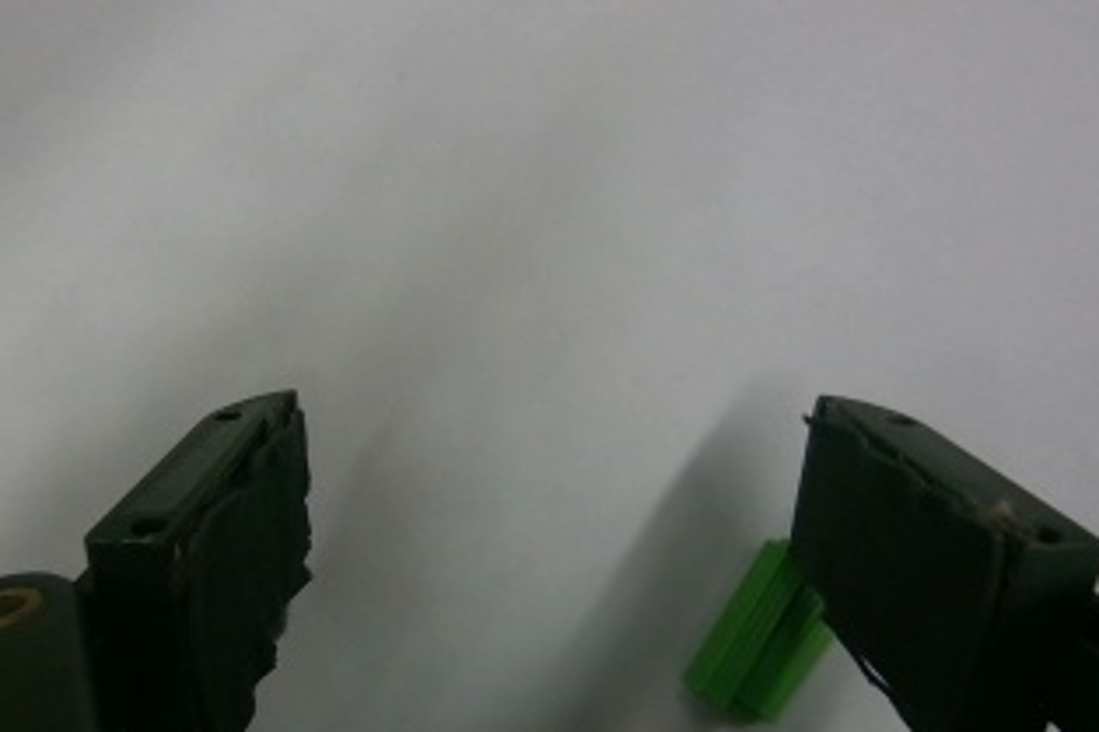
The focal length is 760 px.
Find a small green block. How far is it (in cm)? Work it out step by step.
Pixel: (757, 635)
Opposite edges: (720, 713), (803, 583)
Span in pixels = sqrt((803 - 720)^2 + (713 - 583)^2) = 154 px
Actual span: about 2.2 cm
Depth = focal length * actual span / span in pixels = 760 * 2.2 / 154 = 10.9 cm
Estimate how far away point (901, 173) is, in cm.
12.7
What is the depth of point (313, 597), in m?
0.110
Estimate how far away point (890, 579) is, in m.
0.075
